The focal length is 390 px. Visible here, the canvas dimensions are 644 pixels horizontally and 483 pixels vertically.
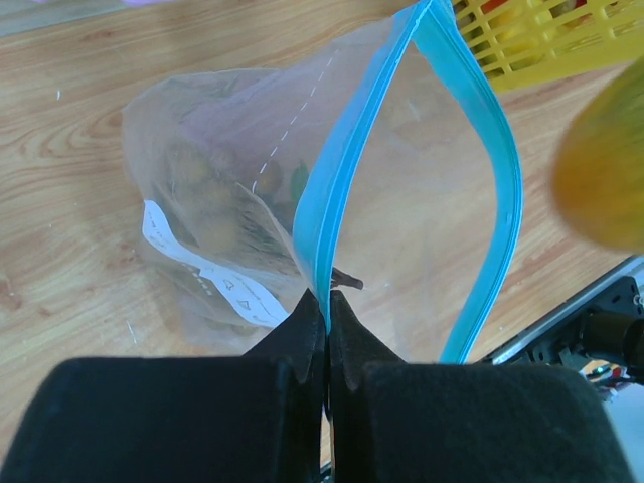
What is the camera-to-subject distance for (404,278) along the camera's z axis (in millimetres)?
419

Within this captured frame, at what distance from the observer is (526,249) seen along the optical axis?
476mm

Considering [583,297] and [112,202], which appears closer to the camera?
[112,202]

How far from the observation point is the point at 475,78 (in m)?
0.150

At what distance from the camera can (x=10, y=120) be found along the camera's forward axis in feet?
0.974

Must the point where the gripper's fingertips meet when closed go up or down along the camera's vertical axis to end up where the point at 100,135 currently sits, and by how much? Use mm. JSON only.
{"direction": "up", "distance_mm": 108}

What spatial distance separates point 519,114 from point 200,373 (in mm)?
518

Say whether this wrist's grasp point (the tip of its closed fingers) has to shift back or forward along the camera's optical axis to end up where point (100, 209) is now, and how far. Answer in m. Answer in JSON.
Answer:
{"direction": "forward", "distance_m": 0.171}

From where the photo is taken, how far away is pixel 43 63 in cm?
30.2

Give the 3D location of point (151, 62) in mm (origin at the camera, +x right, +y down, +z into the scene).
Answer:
(-149, -154, 328)

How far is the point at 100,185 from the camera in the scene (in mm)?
319

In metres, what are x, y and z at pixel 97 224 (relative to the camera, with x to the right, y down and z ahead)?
(-0.190, -0.017, 0.320)

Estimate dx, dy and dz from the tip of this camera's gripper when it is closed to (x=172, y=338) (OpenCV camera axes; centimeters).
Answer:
(-13.6, 6.4, 19.4)

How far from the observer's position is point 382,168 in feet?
1.331

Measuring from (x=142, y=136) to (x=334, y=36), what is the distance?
0.671 ft

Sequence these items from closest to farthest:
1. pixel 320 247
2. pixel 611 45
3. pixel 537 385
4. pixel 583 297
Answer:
pixel 537 385 → pixel 320 247 → pixel 611 45 → pixel 583 297

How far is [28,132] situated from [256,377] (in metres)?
0.364

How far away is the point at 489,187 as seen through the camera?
0.453 metres

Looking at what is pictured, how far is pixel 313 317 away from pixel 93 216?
285mm

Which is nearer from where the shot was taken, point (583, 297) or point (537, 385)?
point (537, 385)

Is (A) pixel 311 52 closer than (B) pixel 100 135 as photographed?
No

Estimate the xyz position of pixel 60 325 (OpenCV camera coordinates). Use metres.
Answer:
(-0.216, 0.065, 0.314)

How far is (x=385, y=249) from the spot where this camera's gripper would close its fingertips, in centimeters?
26.9

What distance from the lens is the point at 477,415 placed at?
3.2 centimetres

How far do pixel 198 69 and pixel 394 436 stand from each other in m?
0.372

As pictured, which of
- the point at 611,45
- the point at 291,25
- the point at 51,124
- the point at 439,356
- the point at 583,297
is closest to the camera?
the point at 611,45
